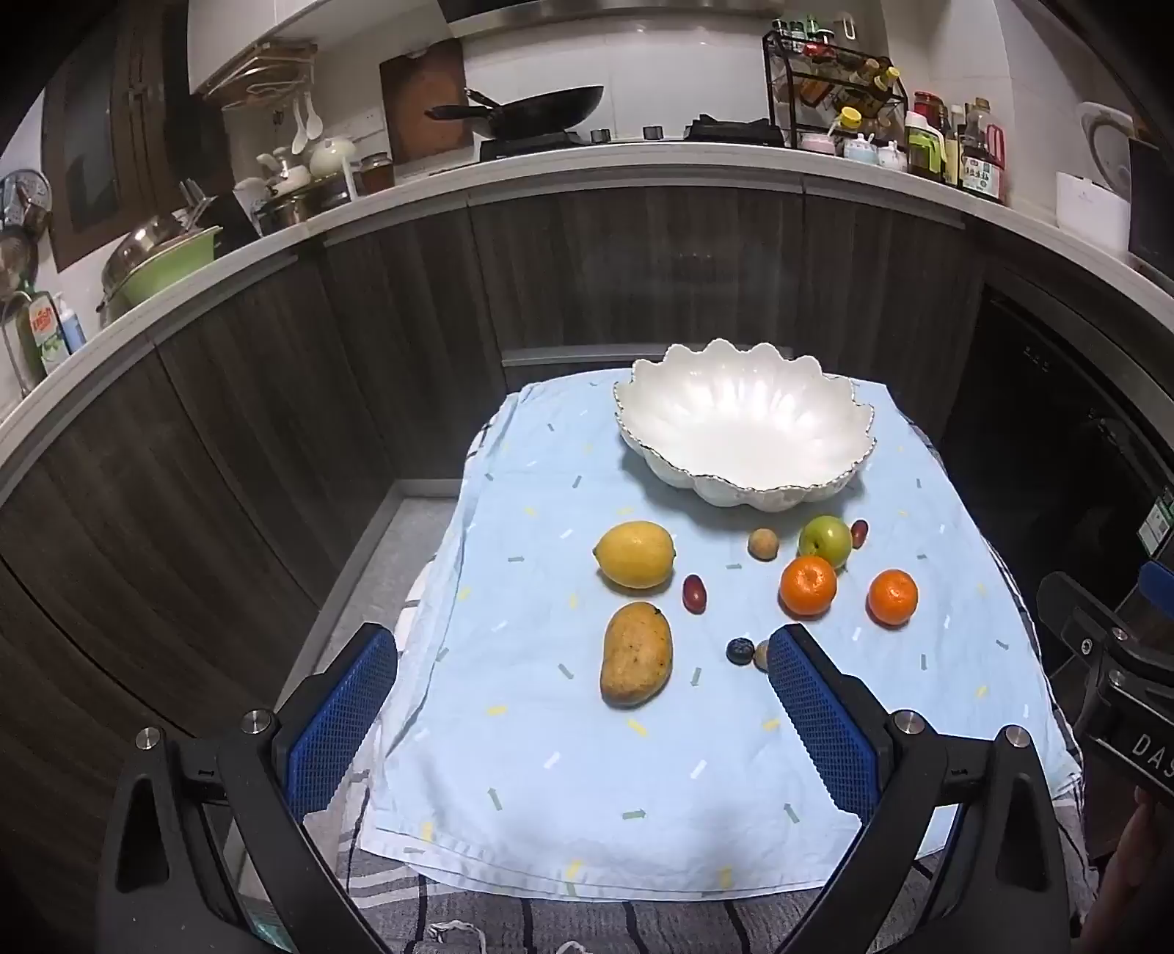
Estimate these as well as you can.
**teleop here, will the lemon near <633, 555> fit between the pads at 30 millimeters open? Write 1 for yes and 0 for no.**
0

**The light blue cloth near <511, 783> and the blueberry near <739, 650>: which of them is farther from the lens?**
the blueberry

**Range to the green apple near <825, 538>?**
329 millimeters

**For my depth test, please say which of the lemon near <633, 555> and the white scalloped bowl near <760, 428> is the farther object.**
the white scalloped bowl

